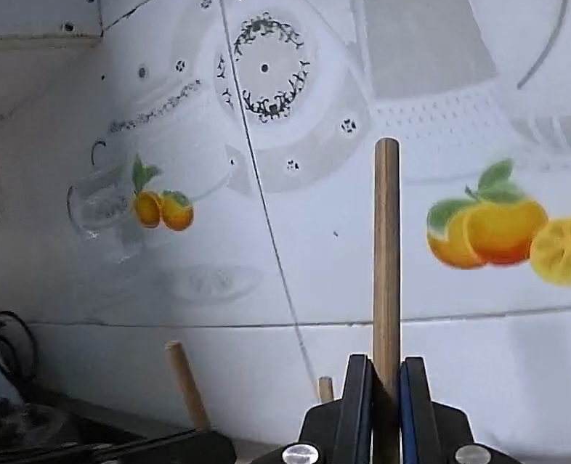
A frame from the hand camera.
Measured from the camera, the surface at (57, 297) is 18.4 inches away.
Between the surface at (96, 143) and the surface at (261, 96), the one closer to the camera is the surface at (261, 96).
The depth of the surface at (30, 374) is 21.7 inches.
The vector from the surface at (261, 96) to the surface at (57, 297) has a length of 14.2 inches.
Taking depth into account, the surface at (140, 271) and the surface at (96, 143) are 4.5 inches apart.
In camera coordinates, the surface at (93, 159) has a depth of 14.2 inches.
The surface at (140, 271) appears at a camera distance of 14.4 inches.
